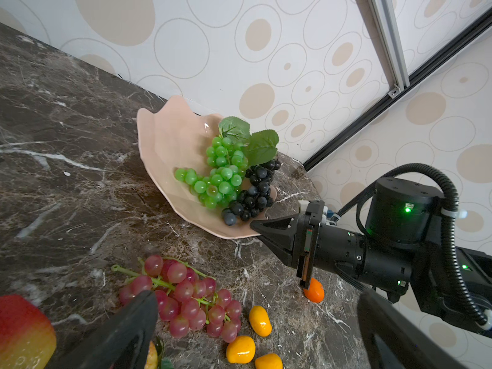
- the pale pink fruit bowl near (168, 140) forward distance from tips along the gripper's pointing direction (cm): 27.0
- lateral correction for the pale pink fruit bowl near (168, 140) (cm): left by 13.8
